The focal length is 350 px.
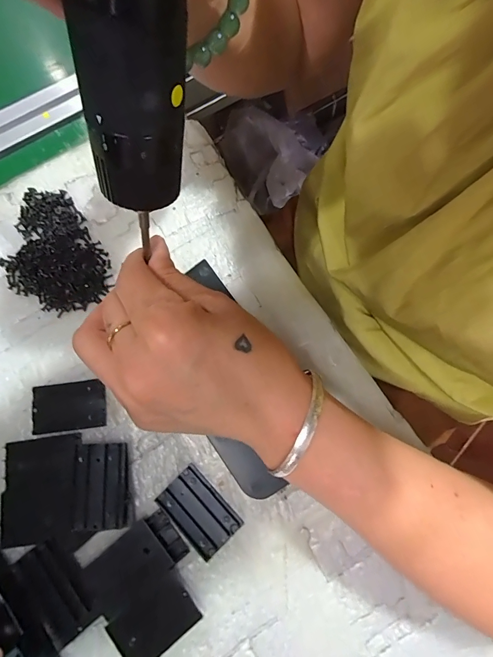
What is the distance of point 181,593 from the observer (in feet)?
0.770

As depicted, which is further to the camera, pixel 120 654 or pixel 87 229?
pixel 87 229

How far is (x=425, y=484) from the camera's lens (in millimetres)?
167

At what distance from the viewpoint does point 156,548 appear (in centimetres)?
23.8

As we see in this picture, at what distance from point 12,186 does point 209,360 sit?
0.279 meters

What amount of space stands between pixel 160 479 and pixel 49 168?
27.5cm

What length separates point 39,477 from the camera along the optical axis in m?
0.255

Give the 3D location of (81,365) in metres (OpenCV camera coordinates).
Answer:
(-0.128, 0.029, 0.274)

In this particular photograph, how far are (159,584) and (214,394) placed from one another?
0.562 feet

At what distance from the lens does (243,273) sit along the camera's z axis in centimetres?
28.3

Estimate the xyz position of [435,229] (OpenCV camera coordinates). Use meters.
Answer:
(0.097, -0.051, 0.181)

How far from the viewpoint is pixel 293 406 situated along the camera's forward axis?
6.37 inches

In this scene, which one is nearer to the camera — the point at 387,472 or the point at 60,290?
the point at 387,472

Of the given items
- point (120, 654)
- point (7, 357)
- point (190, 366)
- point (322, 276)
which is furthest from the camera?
point (322, 276)

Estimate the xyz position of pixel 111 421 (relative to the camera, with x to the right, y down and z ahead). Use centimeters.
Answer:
(-10.1, 6.9, 26.3)

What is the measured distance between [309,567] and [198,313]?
20.3cm

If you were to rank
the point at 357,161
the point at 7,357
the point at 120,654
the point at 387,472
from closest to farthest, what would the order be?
1. the point at 387,472
2. the point at 357,161
3. the point at 120,654
4. the point at 7,357

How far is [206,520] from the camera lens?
245 millimetres

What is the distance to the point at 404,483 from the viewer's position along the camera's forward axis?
16.5 centimetres

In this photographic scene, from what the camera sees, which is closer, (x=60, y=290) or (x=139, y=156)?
(x=139, y=156)

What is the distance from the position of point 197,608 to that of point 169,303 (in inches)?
8.40

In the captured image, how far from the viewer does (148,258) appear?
18.3 cm

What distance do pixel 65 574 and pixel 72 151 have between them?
33.1 centimetres
